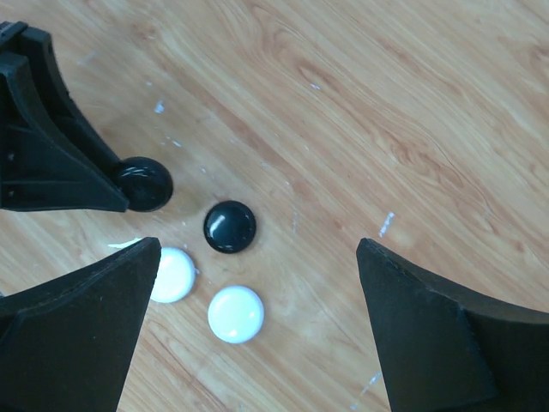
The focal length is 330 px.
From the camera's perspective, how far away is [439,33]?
0.357 m

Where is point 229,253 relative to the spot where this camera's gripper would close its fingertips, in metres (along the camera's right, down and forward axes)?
(-0.032, 0.025, 0.153)

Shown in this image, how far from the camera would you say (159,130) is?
1.084 ft

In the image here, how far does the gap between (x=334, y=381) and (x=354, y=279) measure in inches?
3.71

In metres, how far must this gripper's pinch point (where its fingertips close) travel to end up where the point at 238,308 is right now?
0.161

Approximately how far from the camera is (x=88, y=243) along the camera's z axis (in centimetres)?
31.3

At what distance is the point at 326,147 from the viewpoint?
1.097ft

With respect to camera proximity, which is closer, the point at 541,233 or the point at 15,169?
the point at 15,169

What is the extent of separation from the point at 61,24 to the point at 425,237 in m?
0.430

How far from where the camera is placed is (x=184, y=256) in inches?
11.76

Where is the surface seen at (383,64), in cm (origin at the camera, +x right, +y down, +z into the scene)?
(11.8, -14.6, 34.9)

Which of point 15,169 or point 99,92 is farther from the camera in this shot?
point 99,92

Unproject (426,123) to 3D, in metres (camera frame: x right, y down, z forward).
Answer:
(0.159, -0.083, 0.342)

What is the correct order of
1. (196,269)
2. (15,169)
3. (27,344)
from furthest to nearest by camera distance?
(196,269)
(15,169)
(27,344)

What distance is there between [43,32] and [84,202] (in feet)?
0.370

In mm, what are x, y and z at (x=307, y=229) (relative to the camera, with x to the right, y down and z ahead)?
(34, 25, 322)

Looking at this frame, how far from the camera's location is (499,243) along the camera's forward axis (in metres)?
0.327

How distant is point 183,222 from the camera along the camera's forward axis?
318mm

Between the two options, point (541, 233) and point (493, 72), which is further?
point (493, 72)

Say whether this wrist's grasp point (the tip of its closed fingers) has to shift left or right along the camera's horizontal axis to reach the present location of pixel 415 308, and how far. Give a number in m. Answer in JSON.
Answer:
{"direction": "right", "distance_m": 0.047}

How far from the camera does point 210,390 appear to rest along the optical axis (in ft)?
0.978

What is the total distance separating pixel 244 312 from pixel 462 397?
0.763ft

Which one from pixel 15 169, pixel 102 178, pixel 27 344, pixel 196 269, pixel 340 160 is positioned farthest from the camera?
pixel 340 160

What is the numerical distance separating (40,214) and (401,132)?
36.2cm

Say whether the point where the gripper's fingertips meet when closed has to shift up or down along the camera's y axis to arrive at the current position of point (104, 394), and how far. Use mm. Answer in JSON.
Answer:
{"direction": "down", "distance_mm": 40}

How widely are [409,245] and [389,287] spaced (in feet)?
0.758

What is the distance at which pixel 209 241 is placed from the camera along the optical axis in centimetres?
30.0
